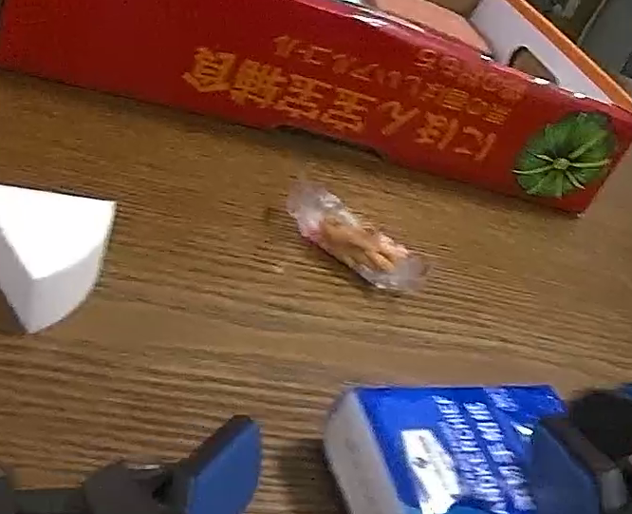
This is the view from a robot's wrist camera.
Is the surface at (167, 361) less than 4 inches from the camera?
No.

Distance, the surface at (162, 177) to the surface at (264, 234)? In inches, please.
Measured in 3D, the distance from the surface at (162, 177) to the surface at (264, 234) is 1.8 inches.

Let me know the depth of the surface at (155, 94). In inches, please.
The surface at (155, 94) sits 11.7 inches from the camera.

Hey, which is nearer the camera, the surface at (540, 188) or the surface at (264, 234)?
In the comparison between the surface at (540, 188) and the surface at (264, 234), the closer to the camera is the surface at (264, 234).

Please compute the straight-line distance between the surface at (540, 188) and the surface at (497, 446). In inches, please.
The estimated distance from the surface at (497, 446) to the surface at (540, 188) is 9.1 inches.

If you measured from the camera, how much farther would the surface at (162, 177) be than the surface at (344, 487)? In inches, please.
The front-to-back separation from the surface at (344, 487) back to the surface at (162, 177) is 3.6 inches.

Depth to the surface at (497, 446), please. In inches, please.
In camera coordinates, the surface at (497, 446) has a depth of 6.7 inches.

